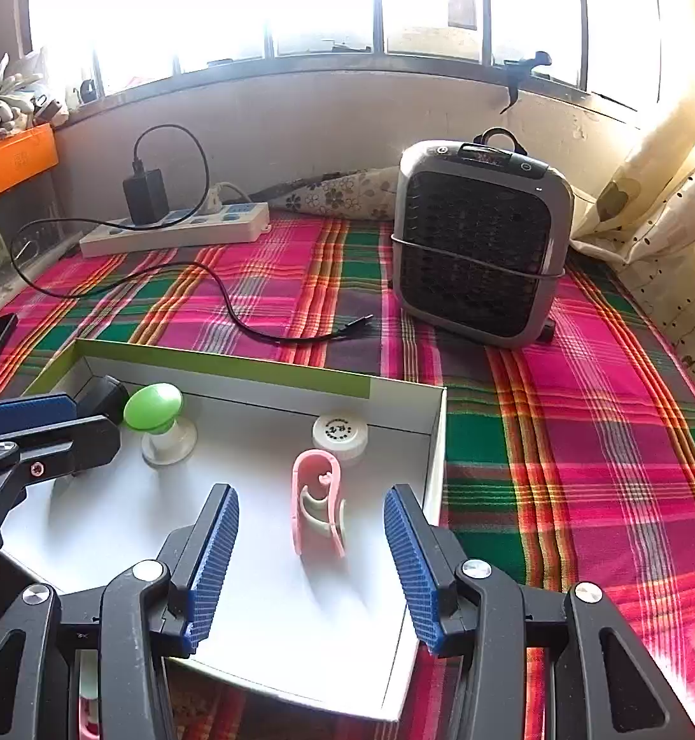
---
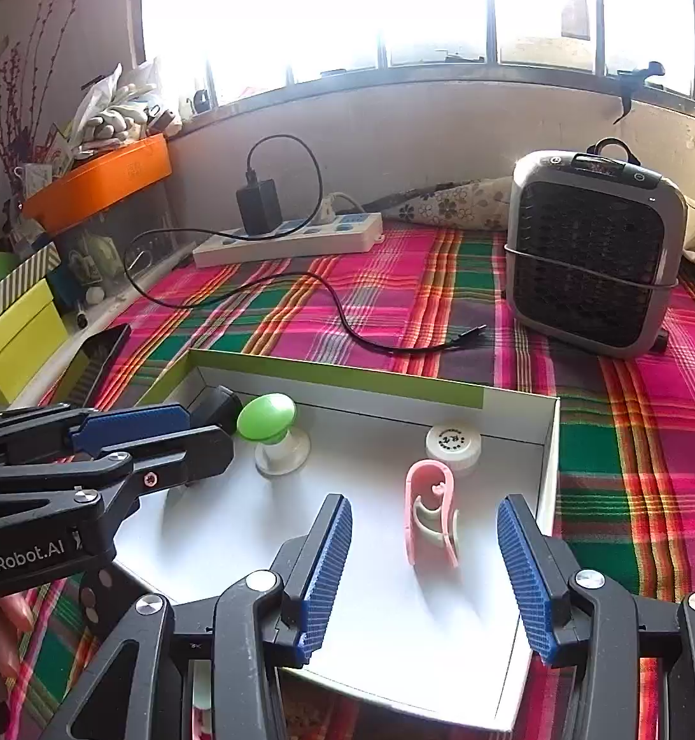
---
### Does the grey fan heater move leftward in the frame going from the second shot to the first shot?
yes

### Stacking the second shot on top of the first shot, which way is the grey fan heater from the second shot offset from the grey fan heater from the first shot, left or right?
right

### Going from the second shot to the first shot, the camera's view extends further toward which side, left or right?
right

